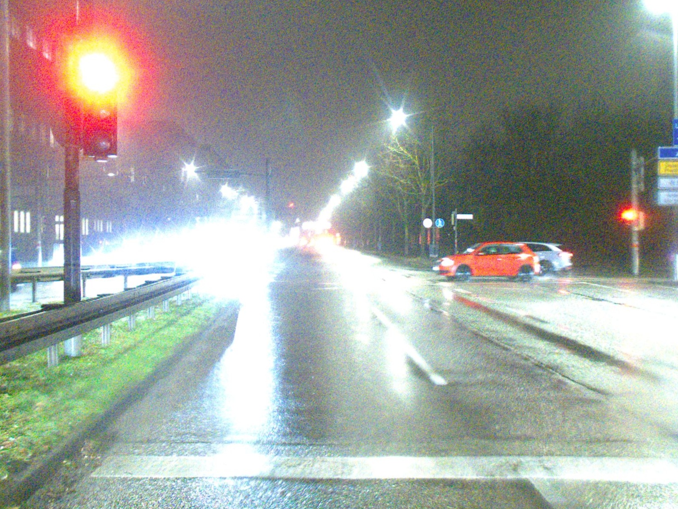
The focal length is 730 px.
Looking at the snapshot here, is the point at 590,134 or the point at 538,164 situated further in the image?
the point at 538,164

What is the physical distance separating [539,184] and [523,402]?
5971cm

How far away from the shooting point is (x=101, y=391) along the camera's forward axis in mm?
6548

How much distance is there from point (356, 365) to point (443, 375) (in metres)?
1.29

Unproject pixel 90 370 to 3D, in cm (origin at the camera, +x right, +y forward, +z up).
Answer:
(-253, 748, -113)

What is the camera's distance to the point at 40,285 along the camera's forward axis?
15576 millimetres

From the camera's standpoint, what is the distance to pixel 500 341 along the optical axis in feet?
38.7

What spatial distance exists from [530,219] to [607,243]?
1461cm

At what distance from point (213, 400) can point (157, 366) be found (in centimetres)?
115

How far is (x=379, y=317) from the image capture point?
1515 cm

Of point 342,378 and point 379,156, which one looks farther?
point 379,156

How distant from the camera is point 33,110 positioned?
63.2m

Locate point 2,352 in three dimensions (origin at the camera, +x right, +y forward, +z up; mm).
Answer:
(-2431, 5287, -673)

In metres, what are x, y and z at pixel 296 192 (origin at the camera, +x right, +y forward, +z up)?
(-2.49, 42.19, 3.42)

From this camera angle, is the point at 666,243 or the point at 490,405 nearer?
the point at 490,405

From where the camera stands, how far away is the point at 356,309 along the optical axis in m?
16.9

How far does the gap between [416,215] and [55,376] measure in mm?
46967

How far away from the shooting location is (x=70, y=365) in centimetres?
759

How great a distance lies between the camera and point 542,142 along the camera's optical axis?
7000cm

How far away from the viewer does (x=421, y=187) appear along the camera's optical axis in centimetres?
5946

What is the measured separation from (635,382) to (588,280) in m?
19.6

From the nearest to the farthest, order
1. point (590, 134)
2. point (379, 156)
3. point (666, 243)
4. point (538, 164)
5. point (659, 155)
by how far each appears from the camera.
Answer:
point (659, 155) < point (666, 243) < point (590, 134) < point (379, 156) < point (538, 164)

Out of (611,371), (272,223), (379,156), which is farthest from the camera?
(379,156)
